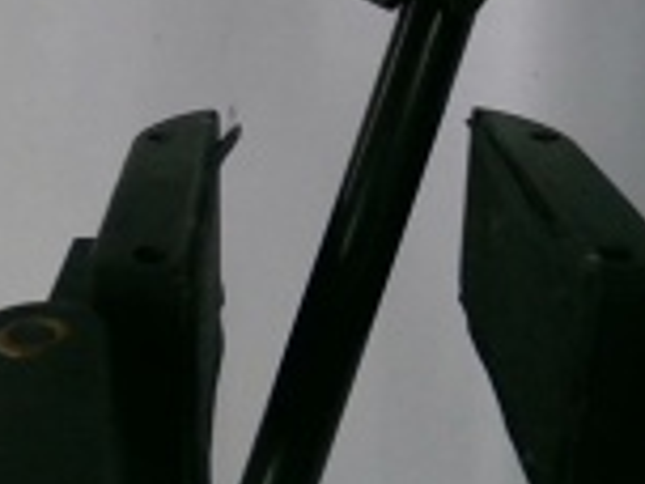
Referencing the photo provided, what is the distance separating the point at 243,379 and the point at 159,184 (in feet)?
0.342

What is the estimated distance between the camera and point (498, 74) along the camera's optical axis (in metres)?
0.162

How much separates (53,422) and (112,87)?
6.19 inches

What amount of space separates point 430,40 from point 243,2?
109mm

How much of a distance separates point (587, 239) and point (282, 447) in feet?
0.102

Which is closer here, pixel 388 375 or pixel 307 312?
pixel 307 312

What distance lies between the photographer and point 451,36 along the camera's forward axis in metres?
0.088

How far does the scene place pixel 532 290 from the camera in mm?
83

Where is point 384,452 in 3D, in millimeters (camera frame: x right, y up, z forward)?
(10, -37, 171)

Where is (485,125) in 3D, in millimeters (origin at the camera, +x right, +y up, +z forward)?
(17, 12, 97)

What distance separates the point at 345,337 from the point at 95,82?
0.138 metres

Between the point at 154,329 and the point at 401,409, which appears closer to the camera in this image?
the point at 154,329

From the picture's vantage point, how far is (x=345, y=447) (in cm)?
17.4

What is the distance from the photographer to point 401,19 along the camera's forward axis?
89mm

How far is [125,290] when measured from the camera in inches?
2.91

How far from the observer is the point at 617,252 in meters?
0.074

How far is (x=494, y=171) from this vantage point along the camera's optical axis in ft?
0.303

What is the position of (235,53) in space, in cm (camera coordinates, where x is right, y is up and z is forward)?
(-1.8, 4.0, 19.0)

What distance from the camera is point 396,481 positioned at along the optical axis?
0.169 metres

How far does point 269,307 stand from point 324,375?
92 millimetres
